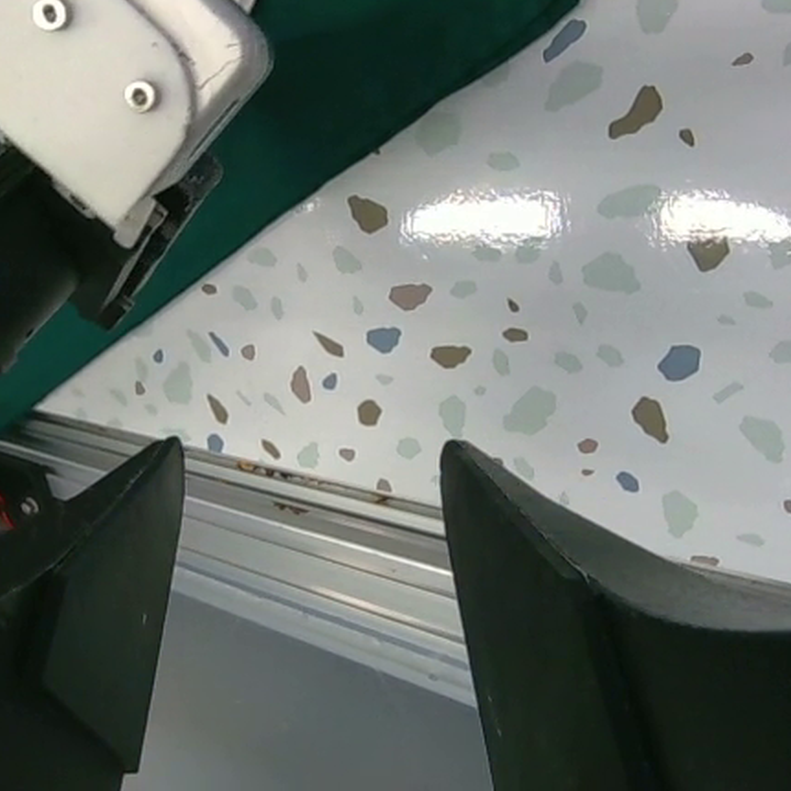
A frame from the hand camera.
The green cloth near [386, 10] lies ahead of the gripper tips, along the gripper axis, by 179 mm.
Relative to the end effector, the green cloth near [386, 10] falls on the right.
